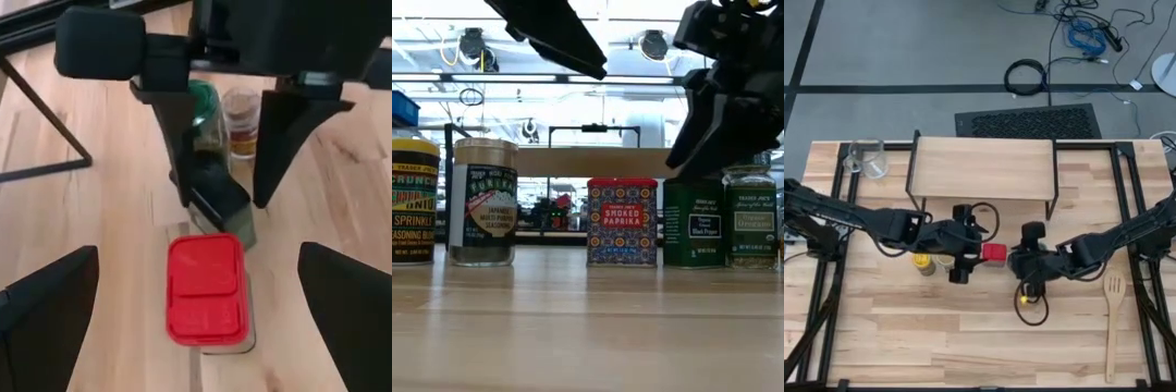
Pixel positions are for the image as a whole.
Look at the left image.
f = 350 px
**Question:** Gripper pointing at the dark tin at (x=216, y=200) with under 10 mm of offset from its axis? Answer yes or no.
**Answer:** no

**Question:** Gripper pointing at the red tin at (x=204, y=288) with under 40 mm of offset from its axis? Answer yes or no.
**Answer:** no

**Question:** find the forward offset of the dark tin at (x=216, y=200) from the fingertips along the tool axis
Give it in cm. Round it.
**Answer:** 12 cm

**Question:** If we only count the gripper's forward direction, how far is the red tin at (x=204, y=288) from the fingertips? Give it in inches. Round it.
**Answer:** 3 in

